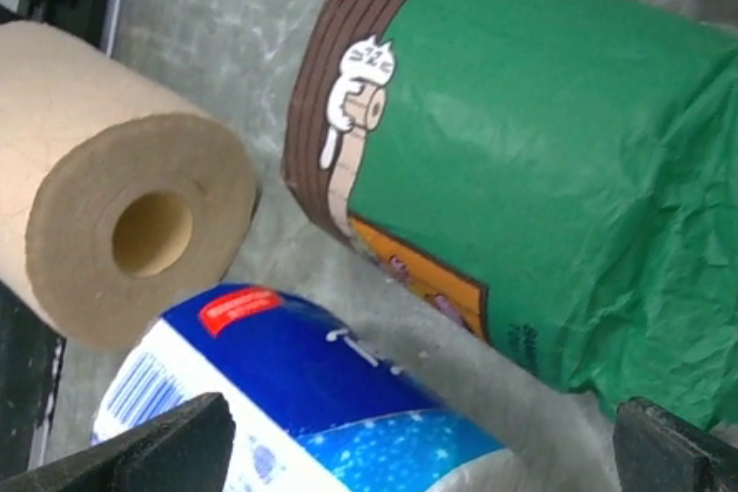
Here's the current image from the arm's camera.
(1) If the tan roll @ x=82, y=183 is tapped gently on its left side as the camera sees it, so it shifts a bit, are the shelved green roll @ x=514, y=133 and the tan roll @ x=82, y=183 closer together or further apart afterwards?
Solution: Closer together
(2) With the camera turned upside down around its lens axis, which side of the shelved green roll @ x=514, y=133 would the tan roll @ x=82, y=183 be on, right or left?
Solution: Right
